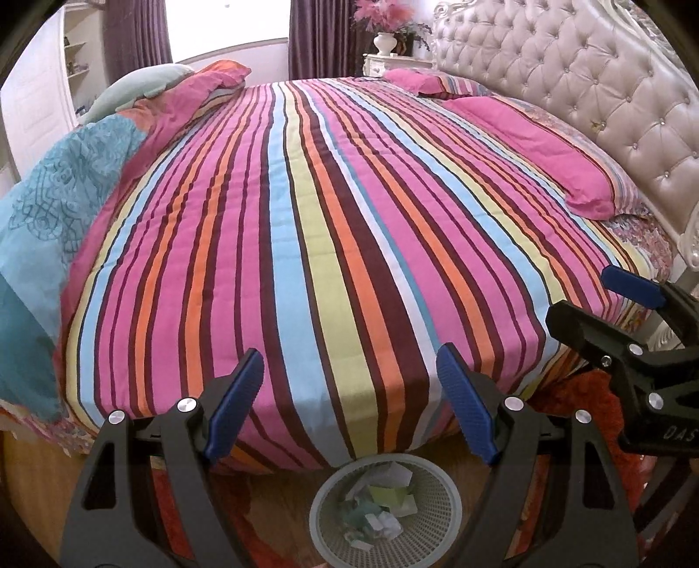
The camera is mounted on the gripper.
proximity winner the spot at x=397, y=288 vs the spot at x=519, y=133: The spot at x=397, y=288
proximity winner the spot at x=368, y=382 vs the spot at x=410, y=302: The spot at x=368, y=382
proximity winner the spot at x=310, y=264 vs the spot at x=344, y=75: The spot at x=310, y=264
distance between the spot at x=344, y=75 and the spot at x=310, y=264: 2819 mm
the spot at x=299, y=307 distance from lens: 242 mm
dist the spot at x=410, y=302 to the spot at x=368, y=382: 85 mm
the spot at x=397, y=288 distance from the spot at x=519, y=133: 700 mm
